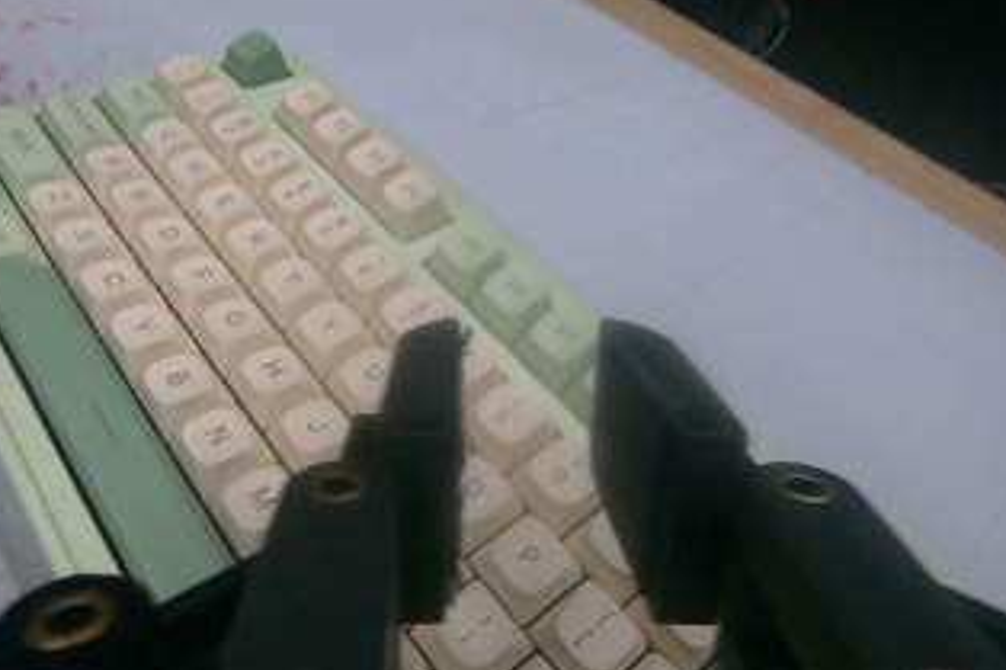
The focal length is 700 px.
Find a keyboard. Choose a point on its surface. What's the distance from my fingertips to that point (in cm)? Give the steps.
Where the fingertips would meet: at (527, 399), depth ≈ 11.2 cm
Keyboard: at (184, 238), depth ≈ 18.8 cm
Forward = object depth - fingertip depth = 18.8 - 11.2 = 7.6 cm
Right of the fingertips ≈ -8.7 cm
Down from the fingertips ≈ -3.9 cm
Straight-line distance = sqrt(forward^2 + right^2 + down^2) = sqrt(7.6^2 + (-8.7)^2 + (-3.9)^2) = 12.2 cm
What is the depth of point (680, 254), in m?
0.27
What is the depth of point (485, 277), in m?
0.19
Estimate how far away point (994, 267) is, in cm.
30.3
